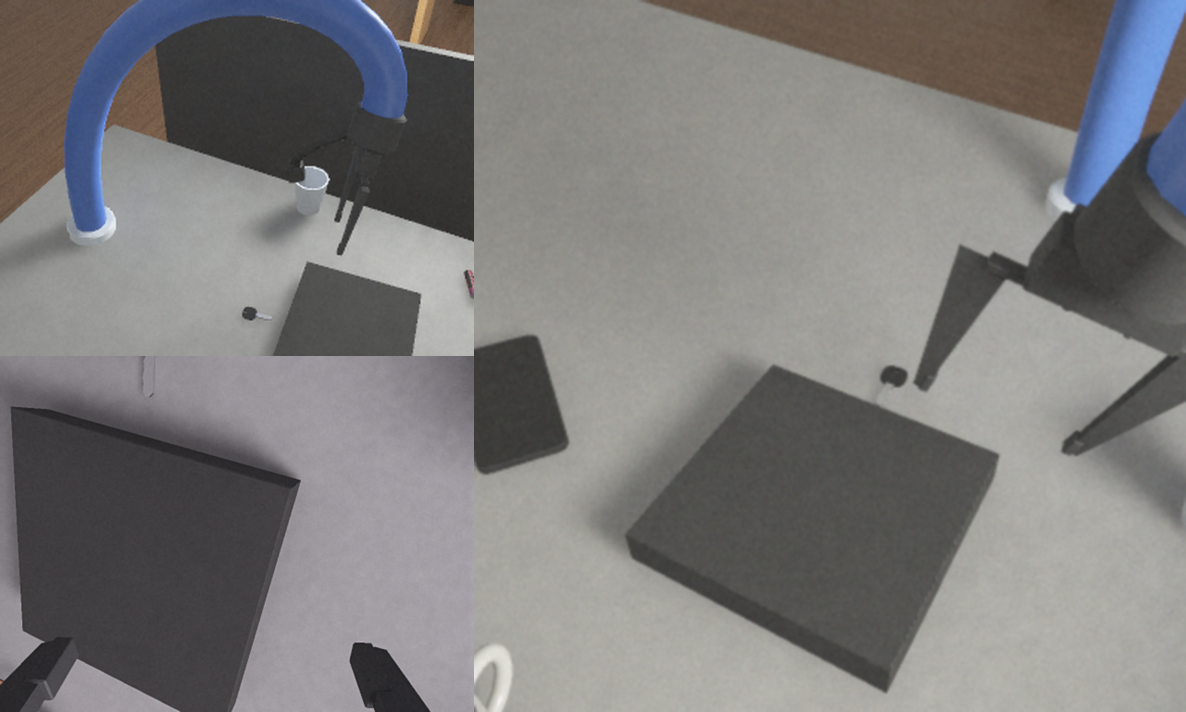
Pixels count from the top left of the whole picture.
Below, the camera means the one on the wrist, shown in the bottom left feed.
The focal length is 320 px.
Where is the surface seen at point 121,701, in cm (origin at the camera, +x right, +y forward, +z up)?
(-11.5, 31.5, -16.7)

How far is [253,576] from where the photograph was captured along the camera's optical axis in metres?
0.188

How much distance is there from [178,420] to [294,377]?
78mm

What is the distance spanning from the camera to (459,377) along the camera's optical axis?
15.3 centimetres

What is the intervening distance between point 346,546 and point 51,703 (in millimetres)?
373

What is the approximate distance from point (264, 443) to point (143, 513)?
88 mm

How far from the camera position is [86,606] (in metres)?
0.245

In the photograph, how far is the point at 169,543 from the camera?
0.201m

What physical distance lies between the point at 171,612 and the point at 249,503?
98 mm

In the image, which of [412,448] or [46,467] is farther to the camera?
[46,467]

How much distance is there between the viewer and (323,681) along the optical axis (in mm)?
229

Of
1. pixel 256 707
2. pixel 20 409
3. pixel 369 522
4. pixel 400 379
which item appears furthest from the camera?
pixel 256 707

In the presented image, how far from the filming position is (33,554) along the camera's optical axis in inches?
9.78

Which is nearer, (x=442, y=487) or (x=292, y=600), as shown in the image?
(x=442, y=487)

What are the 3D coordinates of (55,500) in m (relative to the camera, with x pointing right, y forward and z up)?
(-0.129, 0.224, 0.023)

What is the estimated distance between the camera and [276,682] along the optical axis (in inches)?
9.59

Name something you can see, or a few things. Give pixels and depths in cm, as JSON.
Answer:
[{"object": "box", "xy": [146, 555], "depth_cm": 21.1}]

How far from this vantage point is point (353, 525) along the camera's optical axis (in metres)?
0.190
